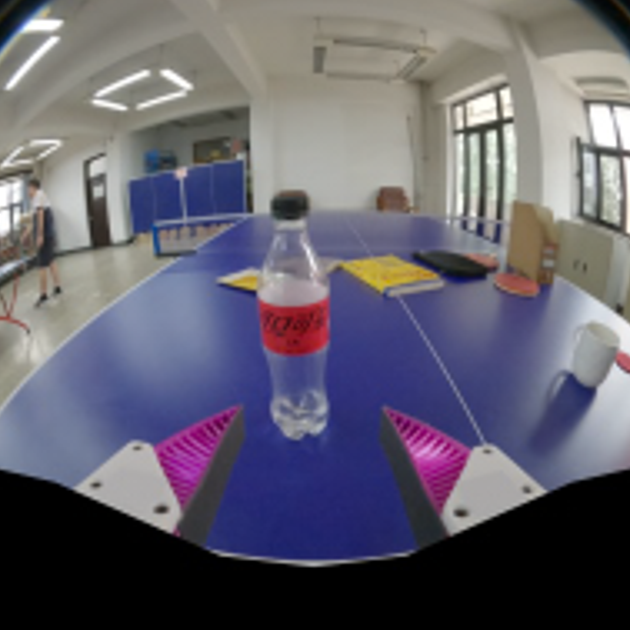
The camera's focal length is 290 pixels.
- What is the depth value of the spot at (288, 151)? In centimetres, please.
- ~556.0 centimetres
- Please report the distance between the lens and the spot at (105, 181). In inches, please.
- ~223.9 inches
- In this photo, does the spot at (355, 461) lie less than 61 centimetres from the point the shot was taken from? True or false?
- True
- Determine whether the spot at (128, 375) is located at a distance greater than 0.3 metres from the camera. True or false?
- True
